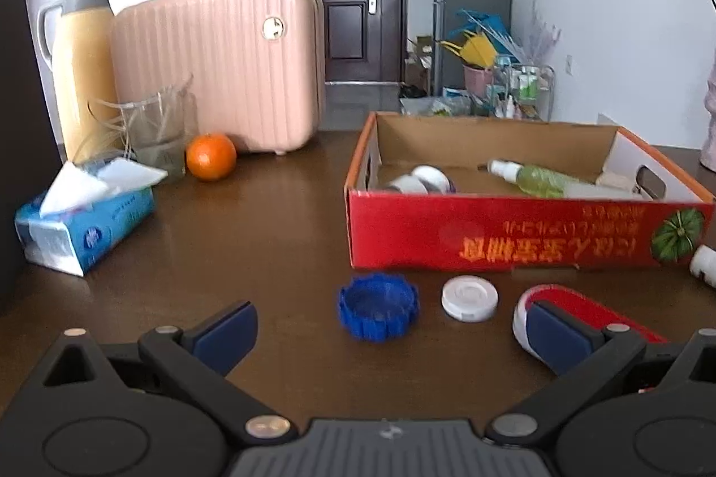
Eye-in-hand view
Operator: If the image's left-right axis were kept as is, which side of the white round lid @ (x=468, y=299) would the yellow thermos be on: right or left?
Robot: left
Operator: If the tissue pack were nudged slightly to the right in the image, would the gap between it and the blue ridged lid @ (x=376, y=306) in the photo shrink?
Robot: yes
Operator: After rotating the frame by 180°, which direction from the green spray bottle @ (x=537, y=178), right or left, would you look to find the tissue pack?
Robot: right
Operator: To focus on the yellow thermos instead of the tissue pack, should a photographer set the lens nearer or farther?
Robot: farther
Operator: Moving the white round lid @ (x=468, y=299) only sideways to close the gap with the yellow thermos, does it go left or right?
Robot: left
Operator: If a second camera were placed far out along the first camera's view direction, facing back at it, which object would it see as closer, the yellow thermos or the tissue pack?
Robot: the yellow thermos
